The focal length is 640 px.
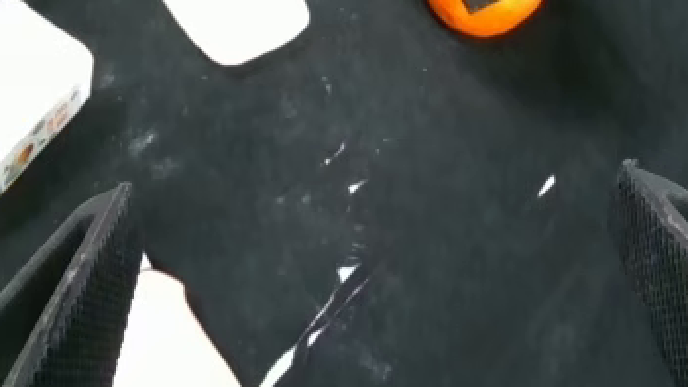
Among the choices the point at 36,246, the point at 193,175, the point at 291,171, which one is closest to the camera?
the point at 36,246

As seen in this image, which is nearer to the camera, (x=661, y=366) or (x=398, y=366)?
(x=398, y=366)

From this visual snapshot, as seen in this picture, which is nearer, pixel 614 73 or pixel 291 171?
pixel 291 171

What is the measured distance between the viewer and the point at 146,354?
0.761 ft

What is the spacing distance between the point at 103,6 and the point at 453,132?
0.195 metres

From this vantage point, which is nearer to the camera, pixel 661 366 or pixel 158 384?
pixel 158 384

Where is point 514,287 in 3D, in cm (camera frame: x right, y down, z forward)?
(9.2, 5.1, 34.4)

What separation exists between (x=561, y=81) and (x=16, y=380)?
1.321ft

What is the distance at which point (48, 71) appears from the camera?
0.783 feet

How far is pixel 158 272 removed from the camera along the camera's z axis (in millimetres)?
267

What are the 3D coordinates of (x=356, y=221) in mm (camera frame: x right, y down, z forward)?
(6, 14, 317)

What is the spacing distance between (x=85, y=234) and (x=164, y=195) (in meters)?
0.184

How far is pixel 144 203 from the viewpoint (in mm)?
275

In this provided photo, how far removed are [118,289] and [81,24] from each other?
22.6 cm

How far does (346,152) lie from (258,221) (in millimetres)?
64

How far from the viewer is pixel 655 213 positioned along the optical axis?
0.106 m

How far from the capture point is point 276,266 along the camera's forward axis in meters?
0.291

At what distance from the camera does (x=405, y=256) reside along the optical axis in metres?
0.322

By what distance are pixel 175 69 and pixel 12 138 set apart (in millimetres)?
96

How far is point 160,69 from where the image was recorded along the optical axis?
0.991ft

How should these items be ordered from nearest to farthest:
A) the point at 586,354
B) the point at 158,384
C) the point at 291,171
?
the point at 158,384 < the point at 291,171 < the point at 586,354

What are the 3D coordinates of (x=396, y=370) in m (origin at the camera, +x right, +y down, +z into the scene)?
(0.024, 0.084, 0.298)

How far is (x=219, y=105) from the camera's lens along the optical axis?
30.8 cm
